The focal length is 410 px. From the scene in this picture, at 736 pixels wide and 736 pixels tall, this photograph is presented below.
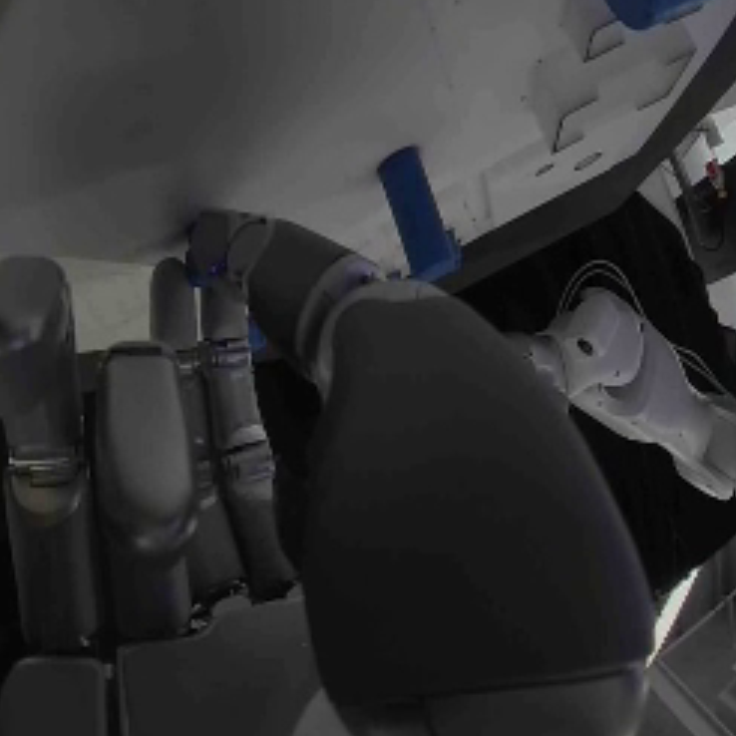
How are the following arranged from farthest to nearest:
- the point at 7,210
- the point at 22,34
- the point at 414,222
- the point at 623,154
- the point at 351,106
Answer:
the point at 623,154 > the point at 414,222 > the point at 351,106 > the point at 7,210 > the point at 22,34

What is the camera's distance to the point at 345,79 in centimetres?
8.4

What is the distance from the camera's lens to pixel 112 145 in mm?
63

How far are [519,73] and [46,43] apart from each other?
0.153m

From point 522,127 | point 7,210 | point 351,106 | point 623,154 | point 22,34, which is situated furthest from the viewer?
point 623,154

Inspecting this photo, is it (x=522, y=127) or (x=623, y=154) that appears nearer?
(x=522, y=127)

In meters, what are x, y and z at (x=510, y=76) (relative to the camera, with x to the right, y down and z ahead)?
(0.057, -0.089, 0.137)

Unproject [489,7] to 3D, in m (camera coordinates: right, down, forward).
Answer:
(0.037, -0.082, 0.097)

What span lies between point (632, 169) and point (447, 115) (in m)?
0.425

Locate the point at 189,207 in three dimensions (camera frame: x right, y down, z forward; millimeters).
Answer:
(-48, -36, 101)

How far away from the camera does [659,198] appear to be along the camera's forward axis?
1361 millimetres

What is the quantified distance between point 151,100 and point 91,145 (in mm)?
14

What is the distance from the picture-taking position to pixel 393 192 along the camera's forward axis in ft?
0.436

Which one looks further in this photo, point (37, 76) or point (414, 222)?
point (414, 222)

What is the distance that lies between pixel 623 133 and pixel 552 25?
0.568 ft

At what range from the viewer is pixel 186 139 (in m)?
0.075

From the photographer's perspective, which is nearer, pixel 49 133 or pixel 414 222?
pixel 49 133

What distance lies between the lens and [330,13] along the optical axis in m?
0.063

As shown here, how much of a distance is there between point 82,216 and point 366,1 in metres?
0.072

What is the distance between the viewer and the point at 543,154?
0.210m

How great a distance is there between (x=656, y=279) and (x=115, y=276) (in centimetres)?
166.8

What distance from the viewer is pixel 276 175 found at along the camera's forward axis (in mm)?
109

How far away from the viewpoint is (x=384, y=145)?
4.84 inches
